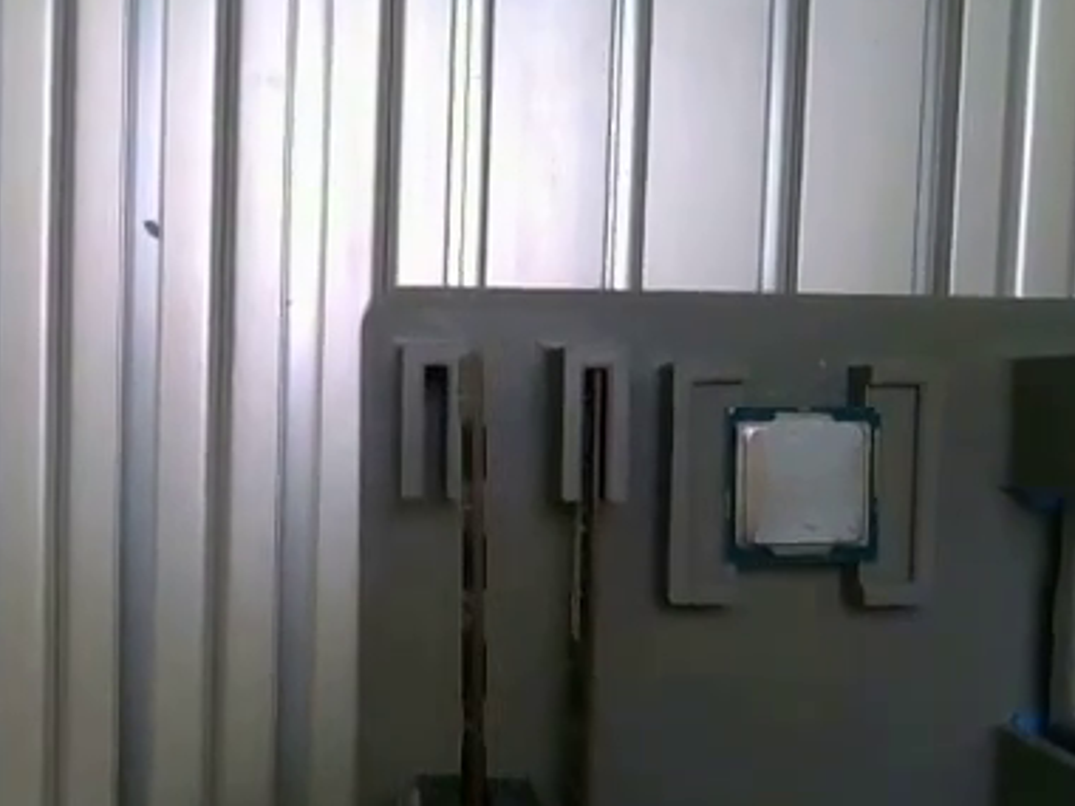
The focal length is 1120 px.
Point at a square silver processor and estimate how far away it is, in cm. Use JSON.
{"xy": [802, 487], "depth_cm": 26.1}
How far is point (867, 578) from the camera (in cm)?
26.5
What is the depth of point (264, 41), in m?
0.271
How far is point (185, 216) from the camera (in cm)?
27.3
